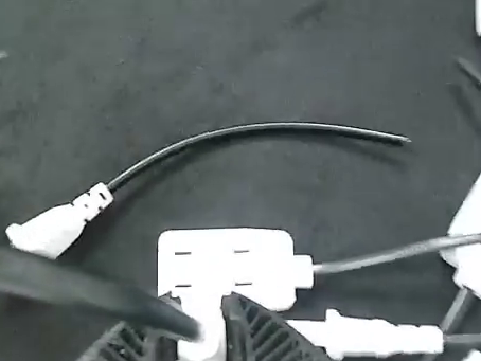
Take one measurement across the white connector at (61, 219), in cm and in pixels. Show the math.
Physical size ~ 1.5 cm
Opposite edges: (55, 207), (72, 242)
Size in the image = sqrt((72 - 55)**2 + (242 - 207)**2) = 39 px
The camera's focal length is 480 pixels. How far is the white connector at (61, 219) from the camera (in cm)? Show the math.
Distance from the camera = focal length * physical size / size in the image = 480 * 1.5 / 39 = 18.5 cm
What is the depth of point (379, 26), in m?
0.218
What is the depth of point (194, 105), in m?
0.211
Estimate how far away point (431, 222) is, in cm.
19.8
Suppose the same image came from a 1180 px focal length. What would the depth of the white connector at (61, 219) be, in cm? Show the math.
Distance from the camera = focal length * physical size / size in the image = 1180 * 1.5 / 39 = 45.4 cm
